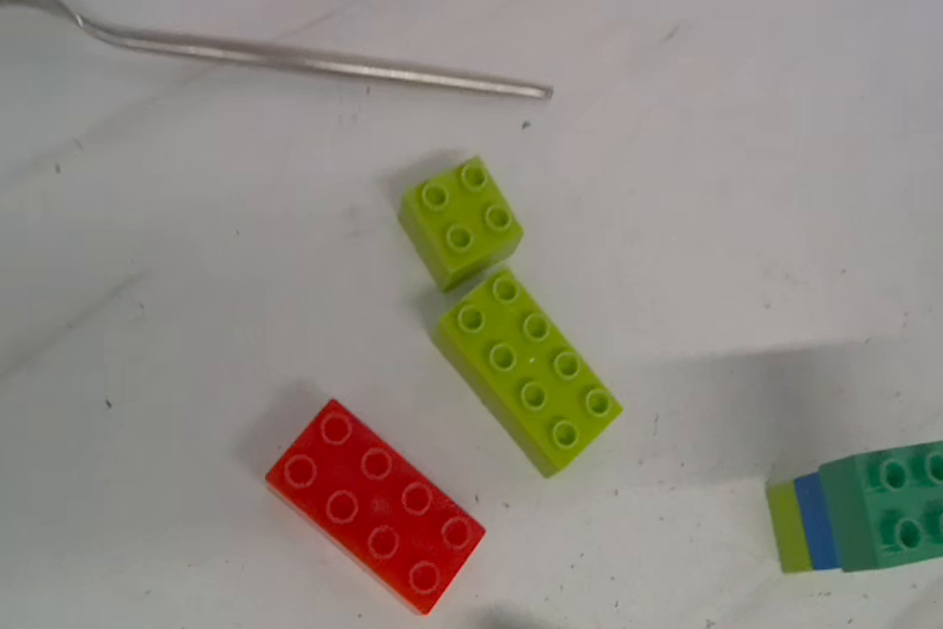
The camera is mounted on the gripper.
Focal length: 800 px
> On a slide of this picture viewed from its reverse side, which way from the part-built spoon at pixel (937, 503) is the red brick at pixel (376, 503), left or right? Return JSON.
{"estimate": "right"}
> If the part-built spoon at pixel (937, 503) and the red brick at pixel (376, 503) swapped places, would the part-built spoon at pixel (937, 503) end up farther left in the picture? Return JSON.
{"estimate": "yes"}
